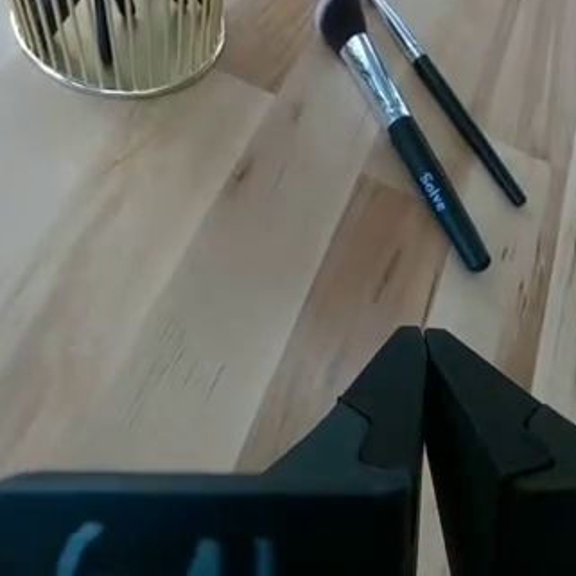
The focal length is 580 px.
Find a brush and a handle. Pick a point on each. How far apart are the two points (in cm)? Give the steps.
Brush: pixel (340, 17), depth ≈ 25.5 cm
Handle: pixel (406, 137), depth ≈ 23.7 cm
Offset in the image plane ≈ 6.3 cm
Depth offset = 25.5 − 23.7 = 1.8 cm
Total distance = √(offset in the image plane² + depth offset²) = √(6.3² + 1.8²) = 6.6 cm
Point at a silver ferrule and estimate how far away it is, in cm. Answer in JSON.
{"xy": [359, 54], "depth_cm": 25.1}
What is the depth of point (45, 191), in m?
0.193
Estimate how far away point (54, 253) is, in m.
0.185
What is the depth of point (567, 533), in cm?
4.8
